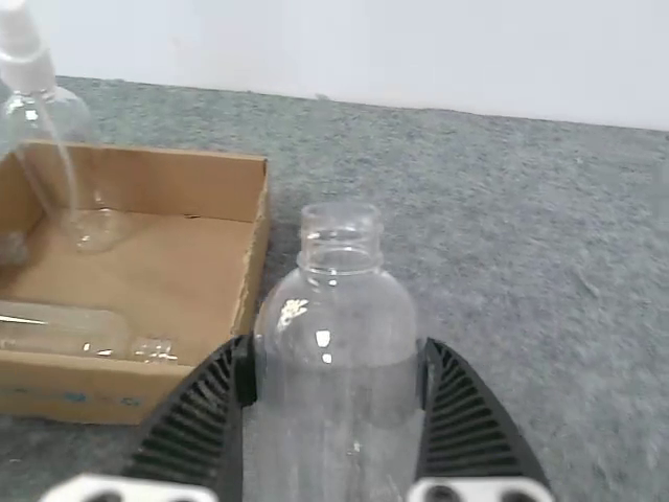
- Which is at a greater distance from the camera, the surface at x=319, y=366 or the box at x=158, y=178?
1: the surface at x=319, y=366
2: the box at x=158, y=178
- 2
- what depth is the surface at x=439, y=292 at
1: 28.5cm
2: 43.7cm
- 1
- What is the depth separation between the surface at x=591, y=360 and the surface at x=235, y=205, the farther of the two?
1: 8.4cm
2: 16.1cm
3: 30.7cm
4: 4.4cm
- 4
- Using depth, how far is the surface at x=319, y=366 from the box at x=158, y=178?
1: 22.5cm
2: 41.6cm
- 1
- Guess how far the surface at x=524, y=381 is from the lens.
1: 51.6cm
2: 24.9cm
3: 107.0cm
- 2
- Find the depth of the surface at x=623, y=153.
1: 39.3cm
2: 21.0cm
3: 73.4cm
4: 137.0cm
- 1
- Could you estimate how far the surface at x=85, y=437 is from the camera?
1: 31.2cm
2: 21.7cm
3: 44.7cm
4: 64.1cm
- 2
